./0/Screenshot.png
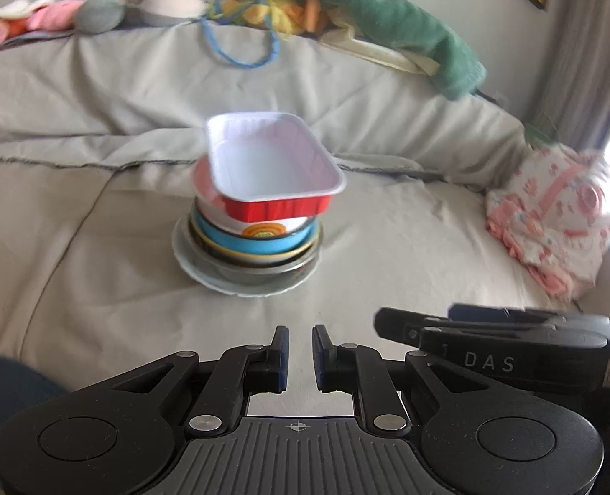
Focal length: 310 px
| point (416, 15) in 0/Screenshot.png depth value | 51 cm |
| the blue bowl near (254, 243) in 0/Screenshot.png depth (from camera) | 31 cm |
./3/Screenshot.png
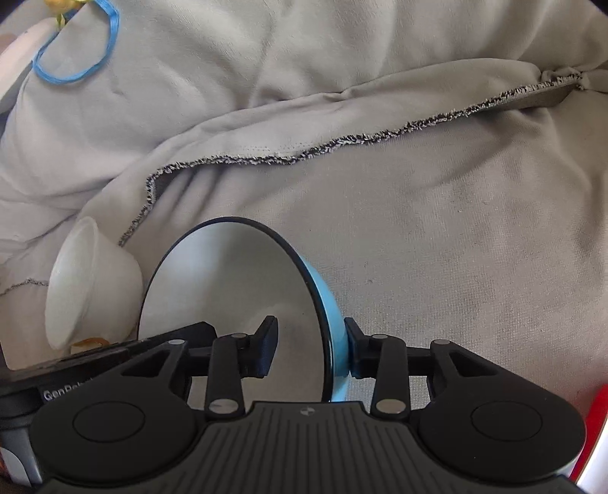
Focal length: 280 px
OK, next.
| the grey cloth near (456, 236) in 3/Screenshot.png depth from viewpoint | 18 cm |
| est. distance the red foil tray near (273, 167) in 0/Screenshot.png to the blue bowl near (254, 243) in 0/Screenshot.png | 8 cm |
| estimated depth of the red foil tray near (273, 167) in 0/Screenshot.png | 32 cm |
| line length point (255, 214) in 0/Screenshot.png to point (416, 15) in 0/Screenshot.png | 61 cm |
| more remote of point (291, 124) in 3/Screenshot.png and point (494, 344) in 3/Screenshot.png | Point (291, 124) in 3/Screenshot.png |
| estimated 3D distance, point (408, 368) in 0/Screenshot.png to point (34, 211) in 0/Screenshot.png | 56 cm |
